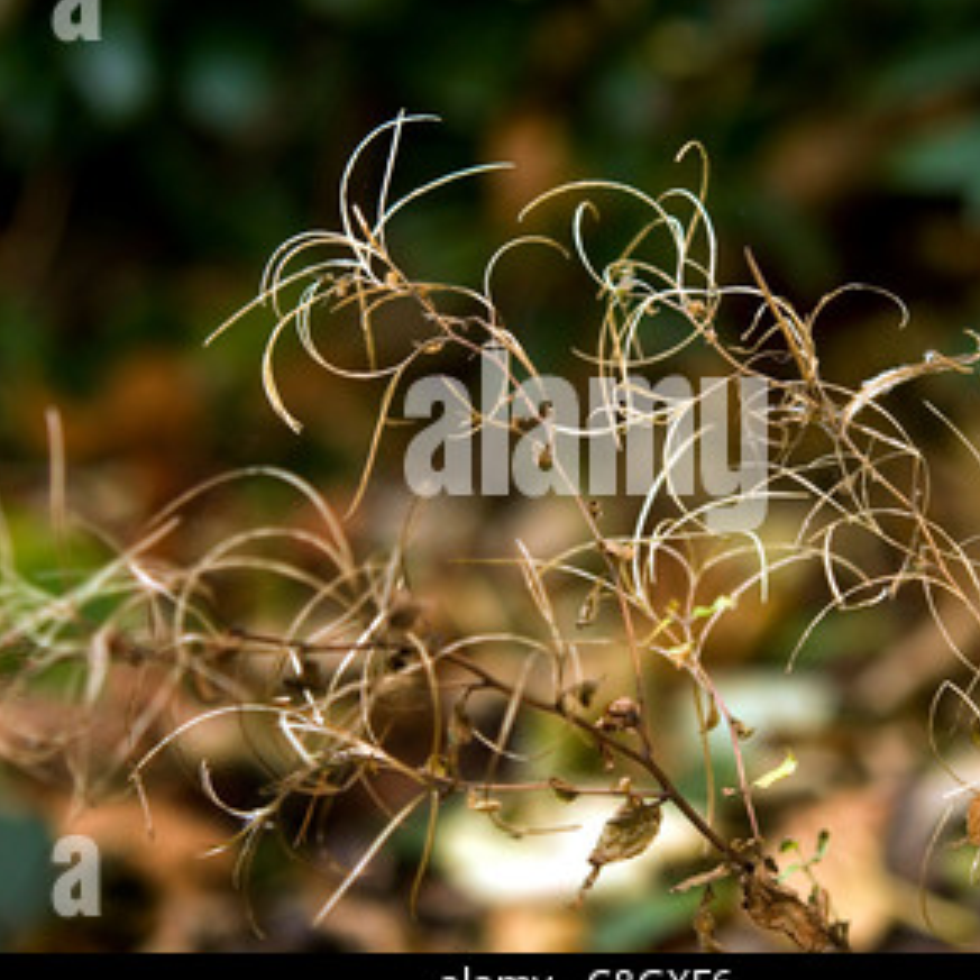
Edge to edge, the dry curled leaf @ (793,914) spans 0.01 meters.
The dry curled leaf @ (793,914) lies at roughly 0.45 meters from the camera.
